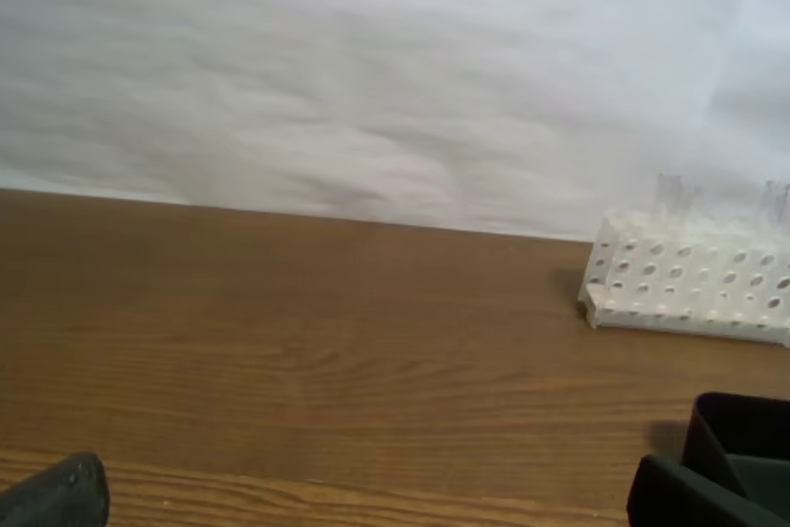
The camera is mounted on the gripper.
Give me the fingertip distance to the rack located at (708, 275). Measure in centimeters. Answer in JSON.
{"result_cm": 44.7}
